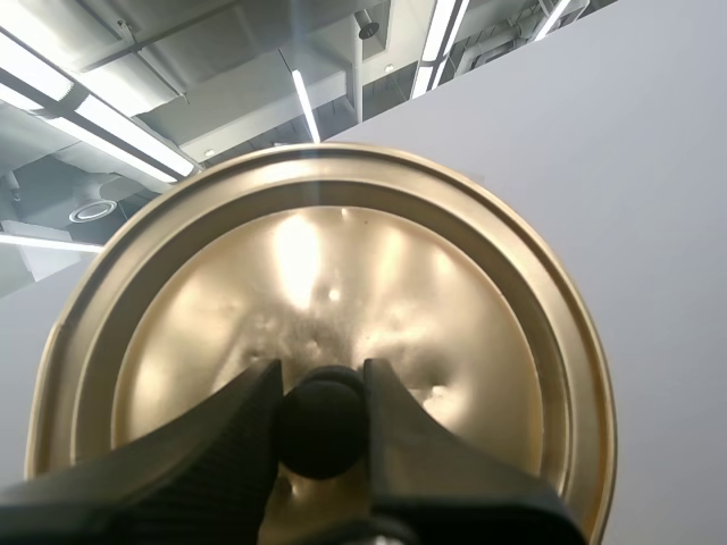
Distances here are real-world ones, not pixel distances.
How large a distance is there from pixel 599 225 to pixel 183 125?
8.279 ft

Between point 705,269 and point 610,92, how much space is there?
0.550 ft

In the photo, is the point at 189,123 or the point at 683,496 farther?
the point at 189,123

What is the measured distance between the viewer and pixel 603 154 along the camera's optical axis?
364 millimetres

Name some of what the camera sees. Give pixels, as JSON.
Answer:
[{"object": "round golden metal lid", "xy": [342, 260]}]

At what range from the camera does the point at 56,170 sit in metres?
2.169

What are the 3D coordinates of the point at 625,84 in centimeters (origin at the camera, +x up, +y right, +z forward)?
(16.2, 22.0, 38.0)

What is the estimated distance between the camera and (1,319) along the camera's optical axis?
1.143ft

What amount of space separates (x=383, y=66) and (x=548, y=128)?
250.7 cm

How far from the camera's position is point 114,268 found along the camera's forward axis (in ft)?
0.460

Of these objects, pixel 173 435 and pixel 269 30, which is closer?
pixel 173 435

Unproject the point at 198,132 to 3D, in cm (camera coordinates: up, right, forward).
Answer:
(79.9, -99.5, 252.5)

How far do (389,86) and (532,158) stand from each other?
2.749 metres

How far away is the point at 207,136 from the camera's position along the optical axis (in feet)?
8.516

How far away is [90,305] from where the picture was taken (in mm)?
138

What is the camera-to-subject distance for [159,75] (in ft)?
6.601

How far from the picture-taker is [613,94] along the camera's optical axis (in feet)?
1.240

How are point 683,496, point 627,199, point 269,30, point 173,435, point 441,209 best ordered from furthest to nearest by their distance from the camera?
point 269,30 → point 627,199 → point 683,496 → point 441,209 → point 173,435
